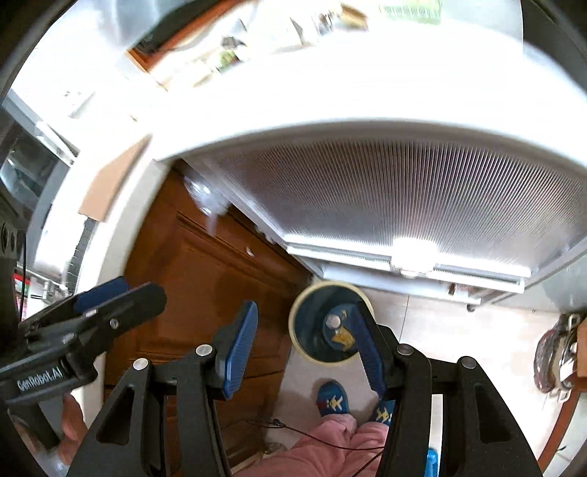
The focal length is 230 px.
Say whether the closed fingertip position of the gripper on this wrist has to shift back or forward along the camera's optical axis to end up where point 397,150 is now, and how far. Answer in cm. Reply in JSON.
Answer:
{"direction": "forward", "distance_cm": 5.5}

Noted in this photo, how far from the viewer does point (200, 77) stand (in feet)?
1.03

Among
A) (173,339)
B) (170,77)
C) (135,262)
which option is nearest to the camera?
(135,262)

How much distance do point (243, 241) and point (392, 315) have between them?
0.58 m

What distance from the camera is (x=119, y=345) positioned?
23.2cm

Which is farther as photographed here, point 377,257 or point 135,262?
point 377,257

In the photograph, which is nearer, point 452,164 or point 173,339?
point 452,164

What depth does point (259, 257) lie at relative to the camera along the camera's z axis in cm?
54.1

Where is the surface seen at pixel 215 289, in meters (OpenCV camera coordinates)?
(-0.169, 0.073, 0.421)

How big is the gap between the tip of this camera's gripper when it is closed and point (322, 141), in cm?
16.2

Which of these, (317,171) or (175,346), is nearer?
(317,171)

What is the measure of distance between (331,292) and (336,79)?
62.4cm

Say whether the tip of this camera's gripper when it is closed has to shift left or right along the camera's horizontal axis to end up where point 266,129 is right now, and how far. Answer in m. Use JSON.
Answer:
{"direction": "left", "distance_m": 0.034}

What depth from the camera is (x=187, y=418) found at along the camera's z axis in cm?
4.5

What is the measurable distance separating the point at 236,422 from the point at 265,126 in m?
0.73

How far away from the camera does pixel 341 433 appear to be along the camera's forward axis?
20.15 inches

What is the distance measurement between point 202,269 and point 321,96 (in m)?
0.34

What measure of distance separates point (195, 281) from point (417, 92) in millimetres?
416

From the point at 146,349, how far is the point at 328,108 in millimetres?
409

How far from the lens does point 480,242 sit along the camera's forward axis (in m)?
0.28

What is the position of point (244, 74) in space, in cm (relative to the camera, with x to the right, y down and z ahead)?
(-9.1, -28.2, 27.2)

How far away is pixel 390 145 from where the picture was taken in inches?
7.03

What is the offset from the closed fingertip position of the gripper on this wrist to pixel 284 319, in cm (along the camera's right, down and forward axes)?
(-5.7, 17.9, 58.2)

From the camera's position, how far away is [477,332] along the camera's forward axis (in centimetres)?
60.8

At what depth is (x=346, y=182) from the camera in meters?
0.27

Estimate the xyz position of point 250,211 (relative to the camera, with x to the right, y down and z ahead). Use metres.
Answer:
(-0.088, -0.070, 0.383)

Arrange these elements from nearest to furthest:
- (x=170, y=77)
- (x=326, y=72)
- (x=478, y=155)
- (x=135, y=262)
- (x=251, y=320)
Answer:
(x=251, y=320), (x=478, y=155), (x=326, y=72), (x=135, y=262), (x=170, y=77)
